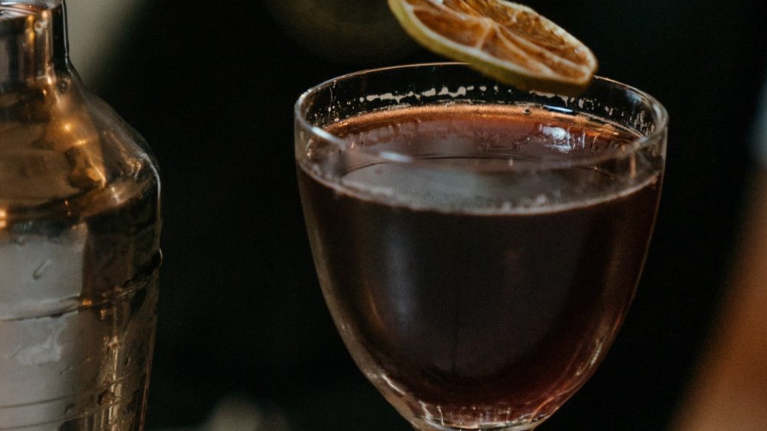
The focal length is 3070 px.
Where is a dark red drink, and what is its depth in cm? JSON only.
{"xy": [478, 252], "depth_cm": 58.6}
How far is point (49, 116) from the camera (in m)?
0.596
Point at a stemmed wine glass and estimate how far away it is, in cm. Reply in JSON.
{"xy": [474, 371], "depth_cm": 60.5}
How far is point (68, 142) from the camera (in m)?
0.594
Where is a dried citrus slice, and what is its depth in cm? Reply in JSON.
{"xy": [492, 34], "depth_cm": 62.7}
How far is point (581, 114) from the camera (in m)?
0.629
